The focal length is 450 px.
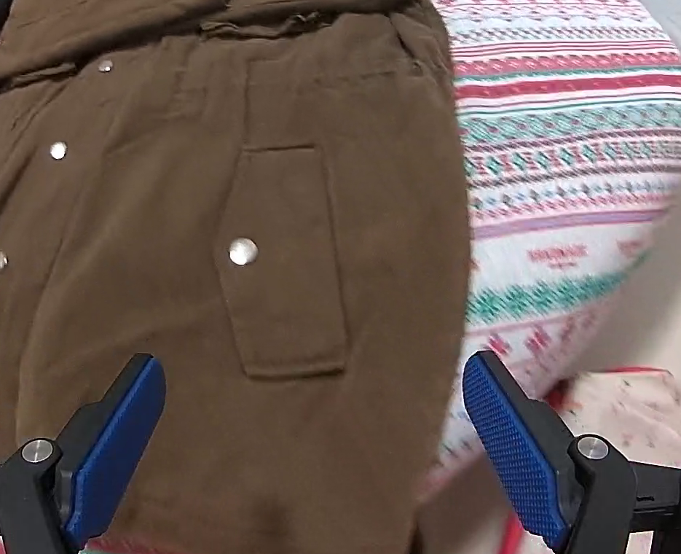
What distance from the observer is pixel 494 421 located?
0.10 m

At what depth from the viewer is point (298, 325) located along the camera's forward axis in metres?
0.23

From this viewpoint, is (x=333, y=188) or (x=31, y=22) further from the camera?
(x=31, y=22)

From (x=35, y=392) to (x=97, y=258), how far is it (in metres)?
0.09

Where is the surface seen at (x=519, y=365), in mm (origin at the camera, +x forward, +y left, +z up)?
(237, -101, -52)

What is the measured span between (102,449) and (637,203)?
31.3cm

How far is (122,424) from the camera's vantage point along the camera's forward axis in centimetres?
8.4

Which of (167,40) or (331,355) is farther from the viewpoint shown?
(167,40)

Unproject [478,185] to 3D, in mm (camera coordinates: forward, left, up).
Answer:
(265, -86, 55)

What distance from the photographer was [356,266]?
0.24m

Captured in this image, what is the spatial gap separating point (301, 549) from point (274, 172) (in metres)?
0.21

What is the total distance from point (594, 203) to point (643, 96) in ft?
0.41

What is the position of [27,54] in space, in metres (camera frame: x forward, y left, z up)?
(0.372, 0.360, 0.247)

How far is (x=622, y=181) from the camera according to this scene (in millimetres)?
253

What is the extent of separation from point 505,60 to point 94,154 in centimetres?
33.0

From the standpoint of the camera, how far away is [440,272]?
23.5cm

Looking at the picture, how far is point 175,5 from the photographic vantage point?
1.157ft

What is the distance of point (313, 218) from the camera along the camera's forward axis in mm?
256

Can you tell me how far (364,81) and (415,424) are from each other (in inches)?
8.74

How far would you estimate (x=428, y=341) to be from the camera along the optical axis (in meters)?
0.22

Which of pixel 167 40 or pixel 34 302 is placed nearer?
pixel 34 302
